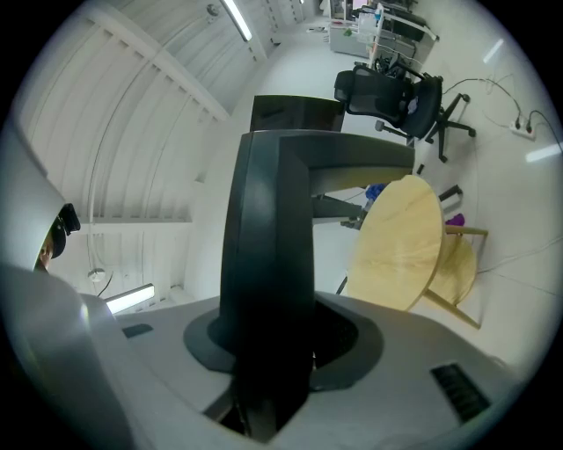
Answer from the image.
Along the viewing direction, how far away is pixel [230, 141]? Report lengths in cm. A rough figure will do.
=> roughly 156 centimetres
Can you see the table? Answer yes or no.
=> yes
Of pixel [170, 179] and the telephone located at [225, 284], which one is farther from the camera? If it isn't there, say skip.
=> skip
the depth at pixel [182, 156]? Report lengths in cm. A rough figure will do.
=> roughly 135 centimetres
